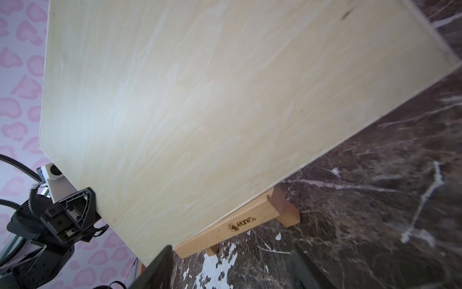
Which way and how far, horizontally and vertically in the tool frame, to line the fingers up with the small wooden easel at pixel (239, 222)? 0.005 metres right and 0.046 metres down
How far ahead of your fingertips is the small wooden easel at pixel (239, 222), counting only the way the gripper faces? 0.049 metres
